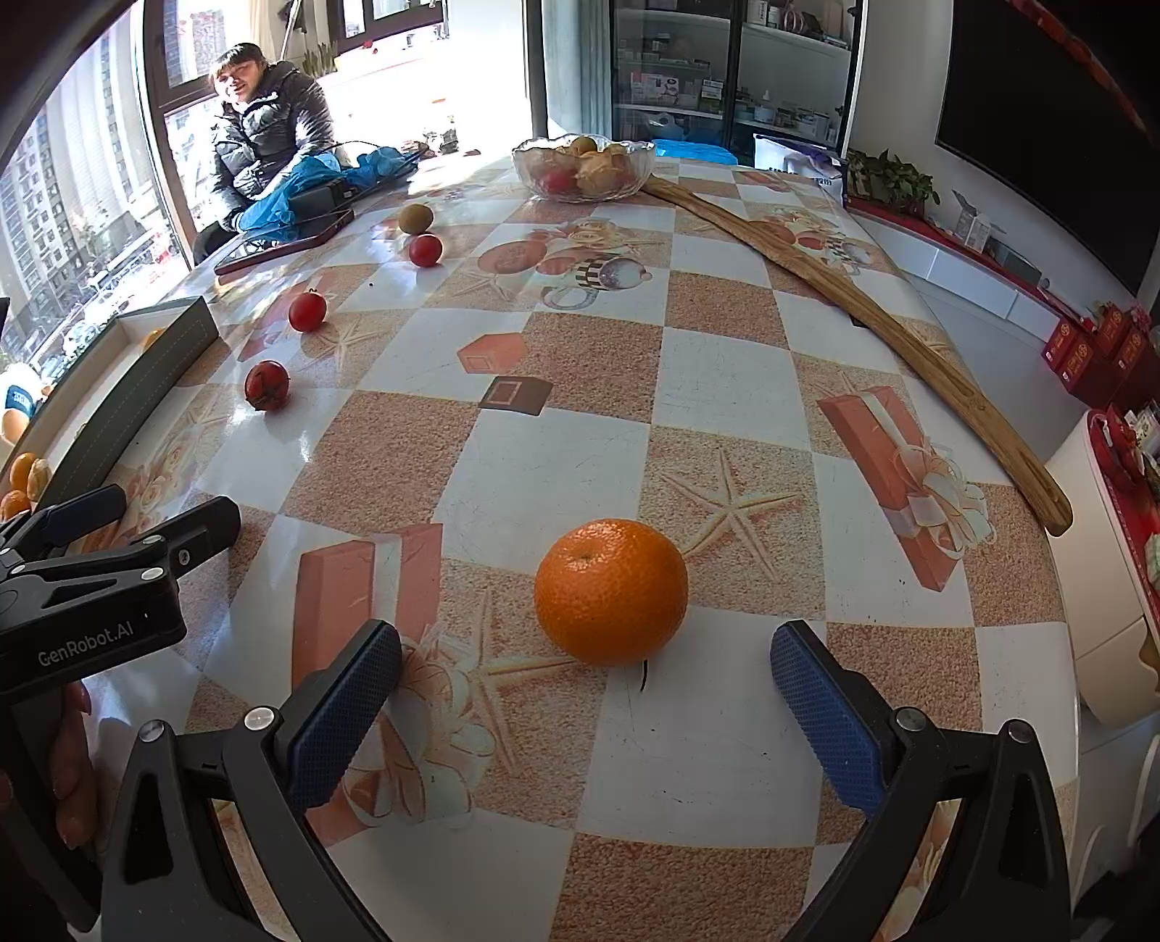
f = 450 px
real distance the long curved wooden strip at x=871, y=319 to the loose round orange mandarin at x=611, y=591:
8.5 in.
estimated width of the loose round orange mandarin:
1.4 in.
